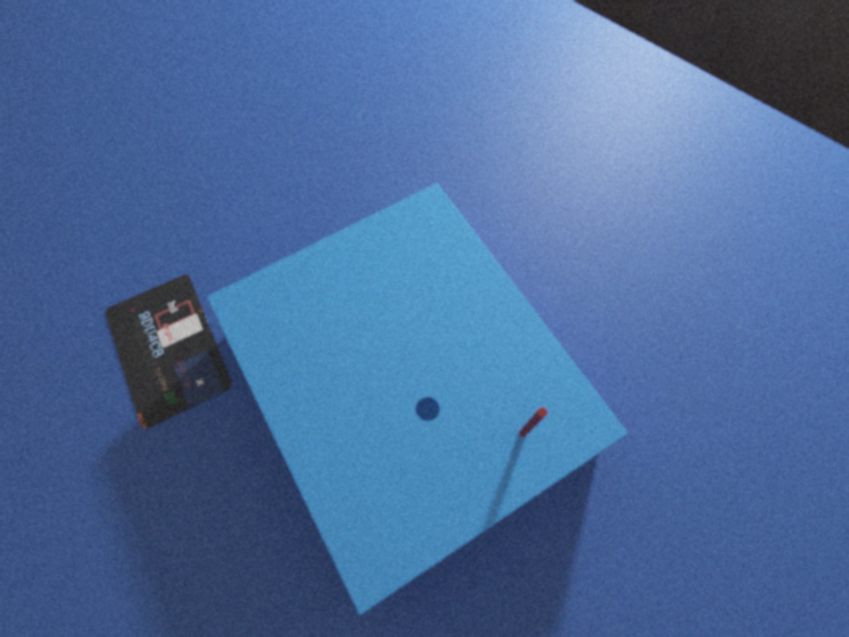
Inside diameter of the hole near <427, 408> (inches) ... 0.5 in
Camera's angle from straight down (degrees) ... 24 deg
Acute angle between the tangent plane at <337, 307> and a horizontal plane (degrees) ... 0 deg
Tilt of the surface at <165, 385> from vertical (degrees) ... 90 deg
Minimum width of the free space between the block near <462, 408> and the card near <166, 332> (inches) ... 0.5 in
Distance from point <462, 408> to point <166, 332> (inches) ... 7.5 in
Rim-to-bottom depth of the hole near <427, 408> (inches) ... 0.4 in
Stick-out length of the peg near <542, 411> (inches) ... 1.7 in
